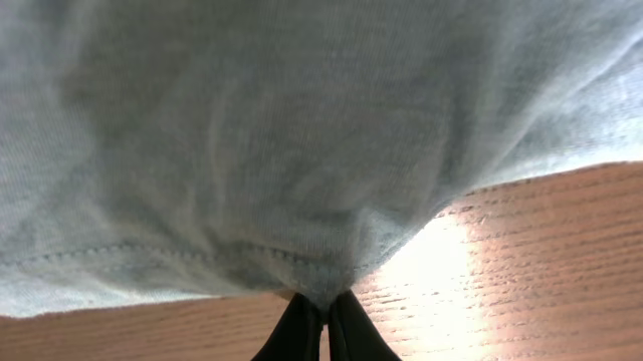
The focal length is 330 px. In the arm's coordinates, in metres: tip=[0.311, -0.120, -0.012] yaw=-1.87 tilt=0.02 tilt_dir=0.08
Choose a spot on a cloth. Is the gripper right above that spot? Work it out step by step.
Cloth: at (244, 138)
Spot straight below the gripper: (320, 296)
Error right in the image ≈ -0.017 m
Error up in the image ≈ 0.049 m
Image right, in the arm's axes = (cos(yaw), sin(yaw)) = (cos(-1.87), sin(-1.87)) = (-0.295, -0.956)
Image up, in the arm's axes = (-sin(yaw), cos(yaw)) = (0.956, -0.295)
Move = error right × image right + error up × image up = -0.017 × (-0.295, -0.956) + 0.049 × (0.956, -0.295) = (0.052, 0.002) m
New position = tip + move = (0.311, -0.120) + (0.052, 0.002) = (0.363, -0.118) m
Distance to move = √(0.052² + 0.002²) = 0.052 m
Lined up (within 0.02 m)? 0.052 ≥ 0.02, so no
